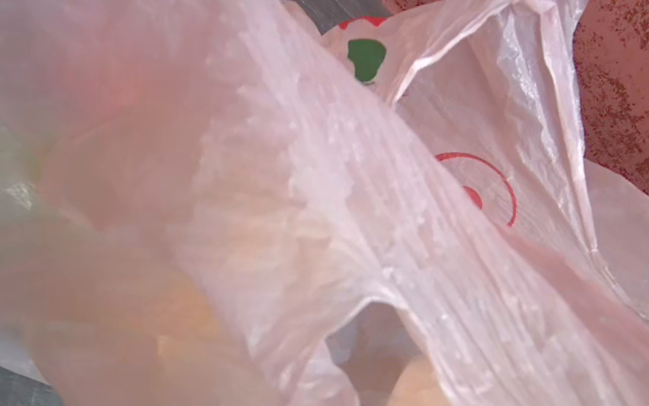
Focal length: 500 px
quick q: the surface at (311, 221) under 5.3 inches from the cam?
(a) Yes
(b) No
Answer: a
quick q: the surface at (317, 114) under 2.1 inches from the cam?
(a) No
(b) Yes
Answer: a
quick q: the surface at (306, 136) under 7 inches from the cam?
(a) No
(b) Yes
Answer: b
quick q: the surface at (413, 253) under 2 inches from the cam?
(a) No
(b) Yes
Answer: a
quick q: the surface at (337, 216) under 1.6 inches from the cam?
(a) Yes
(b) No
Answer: b
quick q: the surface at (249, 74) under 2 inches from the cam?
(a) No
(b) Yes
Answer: a
